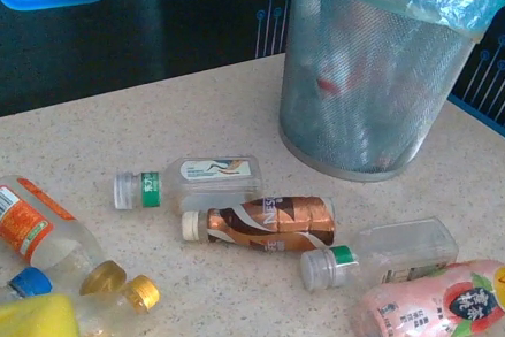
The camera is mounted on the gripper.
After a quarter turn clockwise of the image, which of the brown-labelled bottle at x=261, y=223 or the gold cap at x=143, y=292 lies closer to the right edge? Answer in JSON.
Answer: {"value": "the brown-labelled bottle"}
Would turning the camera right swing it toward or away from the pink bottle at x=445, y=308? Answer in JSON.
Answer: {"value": "toward"}
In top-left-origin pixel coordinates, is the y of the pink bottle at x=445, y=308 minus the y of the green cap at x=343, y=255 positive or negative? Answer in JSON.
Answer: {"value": "positive"}
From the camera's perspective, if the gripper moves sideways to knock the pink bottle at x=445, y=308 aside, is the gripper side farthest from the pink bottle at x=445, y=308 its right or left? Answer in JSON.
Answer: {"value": "left"}
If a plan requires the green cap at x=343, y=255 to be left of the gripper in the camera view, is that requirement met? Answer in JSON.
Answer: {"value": "no"}
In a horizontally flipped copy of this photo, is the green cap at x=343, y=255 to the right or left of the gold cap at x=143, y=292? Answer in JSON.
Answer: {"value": "left"}
